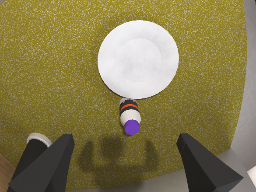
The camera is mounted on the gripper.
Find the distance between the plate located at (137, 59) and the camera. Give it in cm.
30.7 cm
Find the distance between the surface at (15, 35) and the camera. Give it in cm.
24.5 cm
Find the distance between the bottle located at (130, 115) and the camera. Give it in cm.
29.3 cm
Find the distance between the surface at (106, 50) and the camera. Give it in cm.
28.2 cm
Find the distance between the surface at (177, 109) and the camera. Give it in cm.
39.0 cm
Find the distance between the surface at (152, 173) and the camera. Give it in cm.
55.1 cm
